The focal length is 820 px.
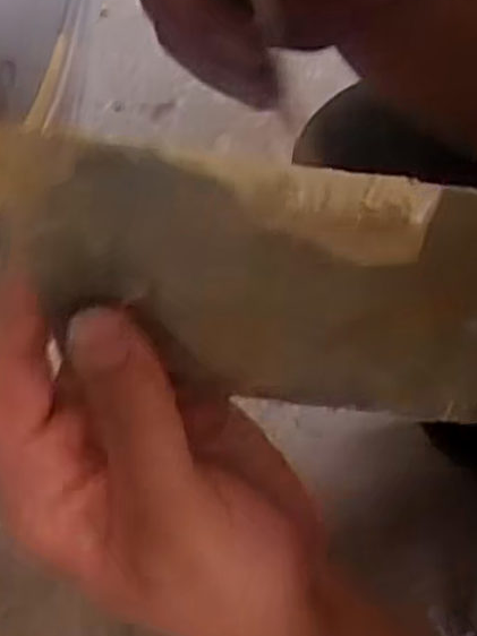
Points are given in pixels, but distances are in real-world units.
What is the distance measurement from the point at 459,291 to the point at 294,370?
1.97 inches

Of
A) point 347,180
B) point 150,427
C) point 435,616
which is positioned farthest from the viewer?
point 435,616

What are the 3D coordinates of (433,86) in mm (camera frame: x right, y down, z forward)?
(114, -136, 486)

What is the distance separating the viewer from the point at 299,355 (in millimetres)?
229

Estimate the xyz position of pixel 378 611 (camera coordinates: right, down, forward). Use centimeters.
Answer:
(13.6, 28.6, 79.6)

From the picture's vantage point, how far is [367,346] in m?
0.227

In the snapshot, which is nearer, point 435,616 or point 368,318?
point 368,318

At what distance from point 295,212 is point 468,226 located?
0.147 feet

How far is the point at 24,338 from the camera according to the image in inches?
8.47

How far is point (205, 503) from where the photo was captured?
0.717 ft

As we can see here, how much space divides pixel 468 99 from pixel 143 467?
370 millimetres

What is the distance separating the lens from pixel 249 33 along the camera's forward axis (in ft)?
0.796

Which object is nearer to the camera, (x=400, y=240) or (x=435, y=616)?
(x=400, y=240)

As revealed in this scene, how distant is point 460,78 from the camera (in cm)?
48.6

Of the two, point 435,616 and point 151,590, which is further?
point 435,616

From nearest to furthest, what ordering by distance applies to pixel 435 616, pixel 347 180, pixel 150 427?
pixel 347 180
pixel 150 427
pixel 435 616

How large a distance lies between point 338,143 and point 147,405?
32.8 centimetres

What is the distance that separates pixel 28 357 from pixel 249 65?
0.111m

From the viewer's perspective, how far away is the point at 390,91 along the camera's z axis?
19.08 inches

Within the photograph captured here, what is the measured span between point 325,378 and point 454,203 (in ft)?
0.205

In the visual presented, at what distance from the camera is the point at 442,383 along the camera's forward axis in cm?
23.5

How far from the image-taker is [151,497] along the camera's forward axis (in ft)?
0.698

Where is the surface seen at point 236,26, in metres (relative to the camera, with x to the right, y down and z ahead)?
(-0.001, -0.086, 0.240)
